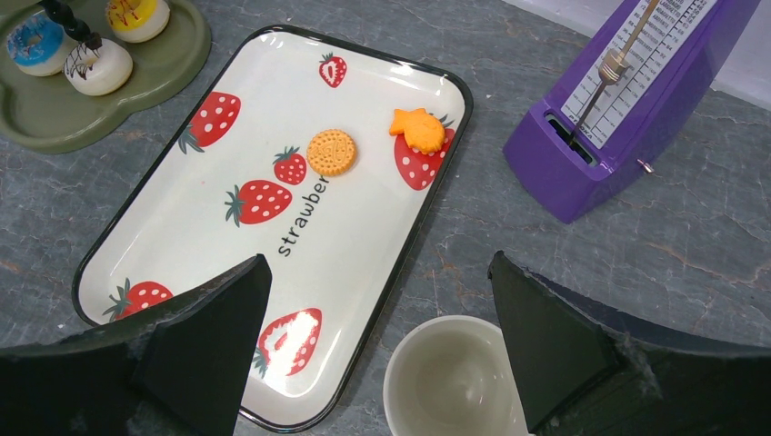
Prompt: The strawberry tray at (209, 145) and the white cup: which one is closer to the gripper's fingertips?
1) the white cup
2) the strawberry tray
Response: 1)

Prompt: Are the gripper's fingertips right or left of the round cookie from this viewpoint?
1) left
2) right
Response: 2)

Prompt: If the strawberry tray at (209, 145) were picked up and set down at the fish-shaped pastry, which way would it have moved across the image: left or right?
1) left
2) right
Response: 2)

Prompt: If the gripper travels 3.9 in the way it's pointing, do its fingertips stop short of the point level with the fish-shaped pastry?
1) No
2) Yes
Response: 2)

Prompt: Which is it in the photo: is the white cup up or down from the round cookie?
1) down
2) up
Response: 1)

Prompt: Is the white cup located up or down from the fish-shaped pastry, as seen in the picture?
1) down
2) up
Response: 1)

